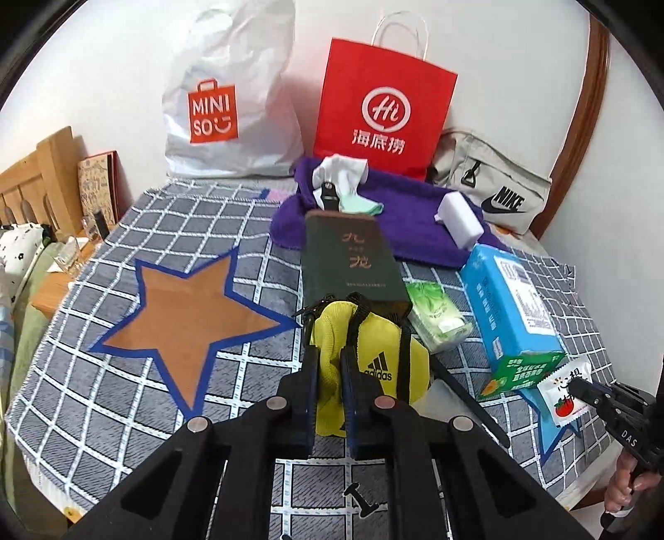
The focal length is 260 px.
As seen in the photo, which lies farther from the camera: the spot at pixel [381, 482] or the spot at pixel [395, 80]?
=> The spot at pixel [395, 80], I'd say.
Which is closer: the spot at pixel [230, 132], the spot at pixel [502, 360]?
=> The spot at pixel [502, 360] is the nearer one.
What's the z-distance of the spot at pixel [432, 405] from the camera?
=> It's roughly 196 mm from the lens.
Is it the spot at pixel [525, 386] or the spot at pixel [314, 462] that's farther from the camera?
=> the spot at pixel [525, 386]
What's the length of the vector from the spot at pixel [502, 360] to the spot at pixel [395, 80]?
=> 435 mm
